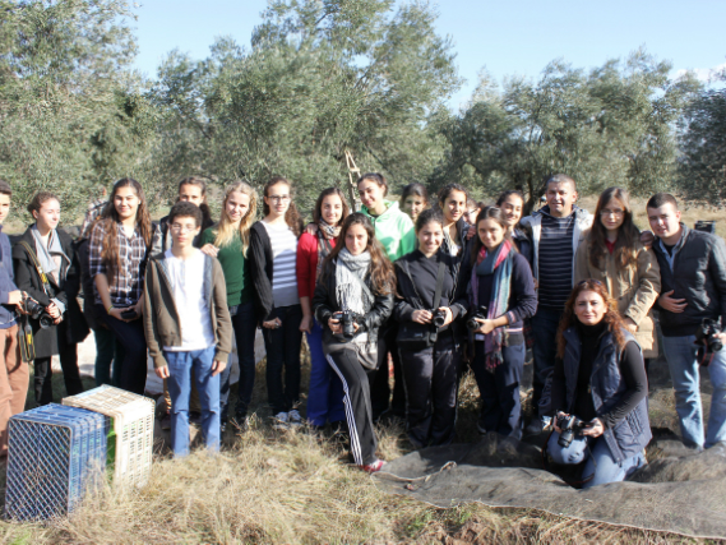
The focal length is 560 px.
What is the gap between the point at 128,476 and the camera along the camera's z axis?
11.0 ft

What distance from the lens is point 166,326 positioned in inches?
145

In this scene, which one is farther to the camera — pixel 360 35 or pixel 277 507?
pixel 360 35

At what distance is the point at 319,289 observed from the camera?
160 inches

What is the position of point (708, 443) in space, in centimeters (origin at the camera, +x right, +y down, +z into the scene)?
(233, 115, 384)

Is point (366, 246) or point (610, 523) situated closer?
point (610, 523)

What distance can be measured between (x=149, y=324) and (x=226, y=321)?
51 cm

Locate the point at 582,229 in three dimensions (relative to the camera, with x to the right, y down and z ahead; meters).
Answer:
(1.69, -0.33, 4.35)

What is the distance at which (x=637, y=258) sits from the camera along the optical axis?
4005 mm

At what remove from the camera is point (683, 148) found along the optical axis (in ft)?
40.1

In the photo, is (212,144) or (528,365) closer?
(528,365)

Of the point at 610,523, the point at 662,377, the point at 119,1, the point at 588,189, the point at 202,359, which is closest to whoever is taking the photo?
the point at 610,523

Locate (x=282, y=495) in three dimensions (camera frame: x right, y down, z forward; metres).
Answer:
(-0.49, 1.35, 3.39)

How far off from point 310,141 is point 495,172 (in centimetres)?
693

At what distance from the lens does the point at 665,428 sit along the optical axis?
410 centimetres

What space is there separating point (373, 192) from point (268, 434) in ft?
6.72

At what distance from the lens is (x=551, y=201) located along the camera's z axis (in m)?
4.33

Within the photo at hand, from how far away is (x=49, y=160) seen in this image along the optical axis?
11.9 metres

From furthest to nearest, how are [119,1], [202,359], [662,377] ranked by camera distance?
[119,1] → [662,377] → [202,359]

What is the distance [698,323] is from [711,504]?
1281mm

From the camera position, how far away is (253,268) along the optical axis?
4254 millimetres

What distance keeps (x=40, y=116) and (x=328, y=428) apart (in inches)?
444

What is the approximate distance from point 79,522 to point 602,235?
3.82 meters
